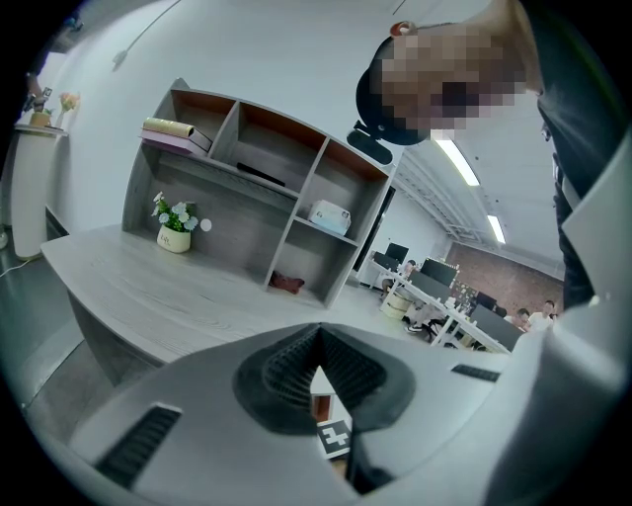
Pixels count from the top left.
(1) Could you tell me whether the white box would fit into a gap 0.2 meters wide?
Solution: Yes
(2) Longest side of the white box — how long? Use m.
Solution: 0.144
